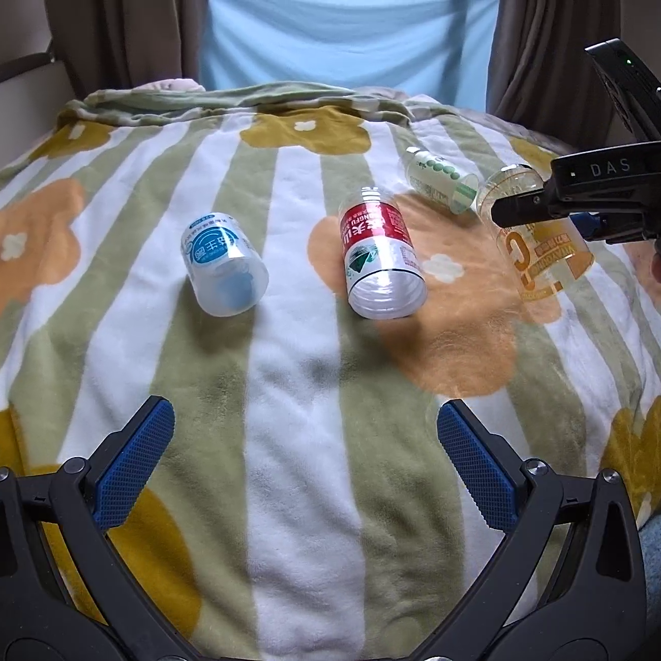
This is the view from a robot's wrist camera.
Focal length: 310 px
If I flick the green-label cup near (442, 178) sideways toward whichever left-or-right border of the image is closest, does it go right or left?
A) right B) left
A

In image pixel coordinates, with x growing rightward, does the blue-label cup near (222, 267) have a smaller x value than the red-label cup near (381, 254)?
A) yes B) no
A

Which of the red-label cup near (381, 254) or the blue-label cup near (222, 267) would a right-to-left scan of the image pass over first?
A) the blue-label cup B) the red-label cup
B

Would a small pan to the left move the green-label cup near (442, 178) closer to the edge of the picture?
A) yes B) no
A

